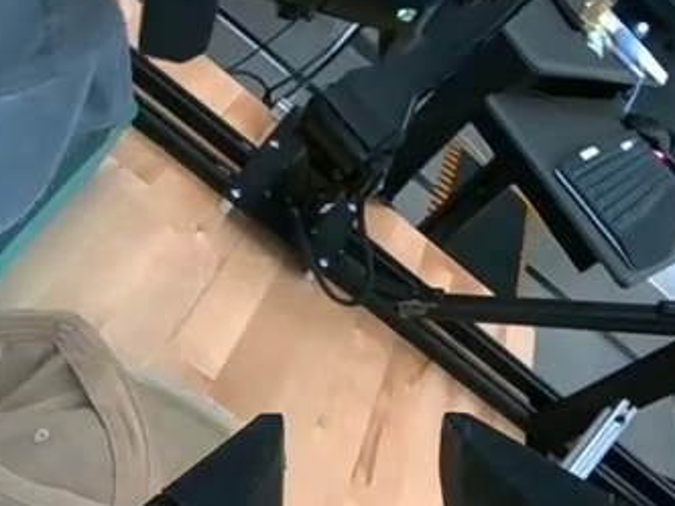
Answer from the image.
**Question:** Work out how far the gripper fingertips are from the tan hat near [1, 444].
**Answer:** Something like 0.332 meters.

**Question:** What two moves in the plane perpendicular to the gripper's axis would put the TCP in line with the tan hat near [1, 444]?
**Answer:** It's 0.178 meters left and 0.139 meters down.

